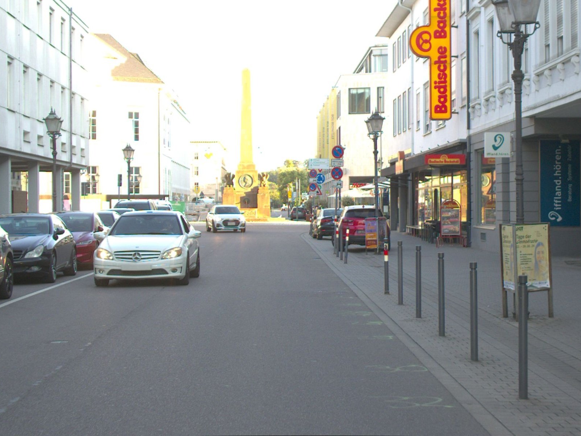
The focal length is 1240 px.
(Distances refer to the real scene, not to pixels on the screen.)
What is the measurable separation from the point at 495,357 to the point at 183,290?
9.31 meters

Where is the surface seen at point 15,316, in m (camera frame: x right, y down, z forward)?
(-3.69, 1.31, 16.72)

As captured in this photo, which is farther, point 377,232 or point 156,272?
point 377,232

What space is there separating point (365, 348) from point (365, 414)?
4.04 m

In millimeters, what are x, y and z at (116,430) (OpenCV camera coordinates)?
(-1156, 1403, 8287)

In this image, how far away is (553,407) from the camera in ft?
31.2

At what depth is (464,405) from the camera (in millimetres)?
9494

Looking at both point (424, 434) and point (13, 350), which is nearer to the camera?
point (424, 434)

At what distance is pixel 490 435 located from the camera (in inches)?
329

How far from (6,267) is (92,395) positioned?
957 centimetres

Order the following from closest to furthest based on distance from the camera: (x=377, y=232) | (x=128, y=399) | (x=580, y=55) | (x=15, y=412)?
1. (x=15, y=412)
2. (x=128, y=399)
3. (x=580, y=55)
4. (x=377, y=232)

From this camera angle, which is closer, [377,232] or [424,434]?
[424,434]

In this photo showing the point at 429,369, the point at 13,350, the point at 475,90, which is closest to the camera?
the point at 429,369

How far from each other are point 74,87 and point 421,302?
46.6m

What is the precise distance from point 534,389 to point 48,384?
13.0 ft

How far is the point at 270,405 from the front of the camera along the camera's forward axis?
30.8 ft

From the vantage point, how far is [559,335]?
48.0 ft

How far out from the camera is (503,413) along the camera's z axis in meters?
9.29

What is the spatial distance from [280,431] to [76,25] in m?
57.2

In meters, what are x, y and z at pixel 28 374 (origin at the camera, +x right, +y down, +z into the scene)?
(-2.31, 1.37, 10.98)

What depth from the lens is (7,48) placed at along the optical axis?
47.6 metres

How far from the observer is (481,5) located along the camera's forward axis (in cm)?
4253

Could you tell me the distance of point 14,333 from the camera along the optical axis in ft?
47.6
